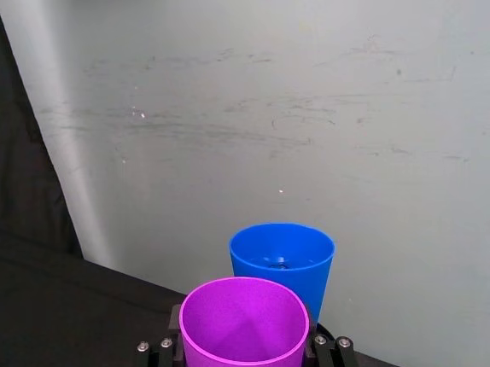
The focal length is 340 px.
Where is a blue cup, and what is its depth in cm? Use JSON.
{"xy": [291, 255], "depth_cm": 22.8}
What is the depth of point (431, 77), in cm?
45.8
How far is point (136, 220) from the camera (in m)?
0.895
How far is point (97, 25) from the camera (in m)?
0.706
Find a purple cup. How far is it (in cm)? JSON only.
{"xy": [244, 324], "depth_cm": 15.7}
